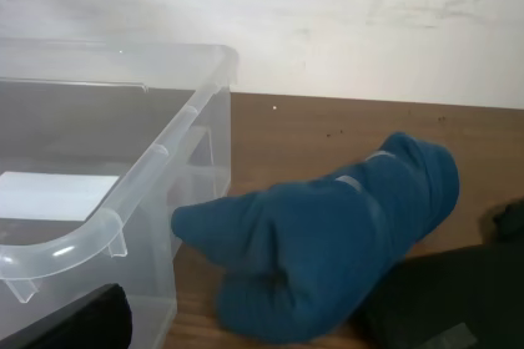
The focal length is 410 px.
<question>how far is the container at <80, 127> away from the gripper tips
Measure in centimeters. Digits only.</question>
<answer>42.5</answer>
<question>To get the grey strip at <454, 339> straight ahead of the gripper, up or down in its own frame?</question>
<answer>down</answer>
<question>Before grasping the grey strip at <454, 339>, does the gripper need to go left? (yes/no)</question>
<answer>No.</answer>
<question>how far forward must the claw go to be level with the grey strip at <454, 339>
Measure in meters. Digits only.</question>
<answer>0.084</answer>
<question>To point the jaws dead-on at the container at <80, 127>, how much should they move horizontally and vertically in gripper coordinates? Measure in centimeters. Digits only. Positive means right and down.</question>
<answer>-25.9, 7.7</answer>
